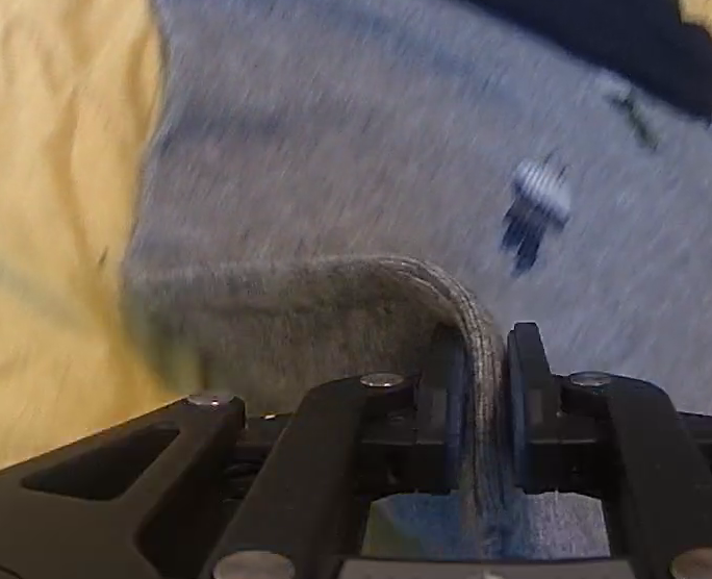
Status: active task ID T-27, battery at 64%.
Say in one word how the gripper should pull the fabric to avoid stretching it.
Gently
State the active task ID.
T-27
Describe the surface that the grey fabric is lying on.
It is lying on a wrinkled yellow cloth.
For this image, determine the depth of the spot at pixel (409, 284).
141 mm
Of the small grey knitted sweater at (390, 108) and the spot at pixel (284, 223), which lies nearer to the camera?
the spot at pixel (284, 223)
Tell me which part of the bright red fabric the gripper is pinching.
The fabric in the gripper is grey, not bright red, and it is held by its folded edge.
